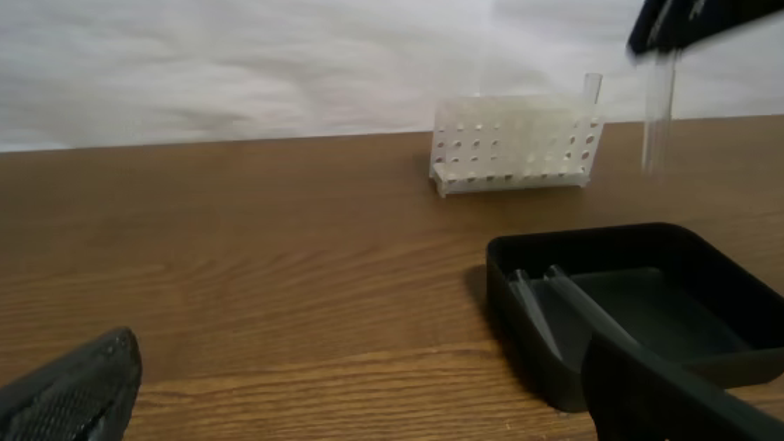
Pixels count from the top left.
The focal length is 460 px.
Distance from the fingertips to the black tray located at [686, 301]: 37.5 cm.
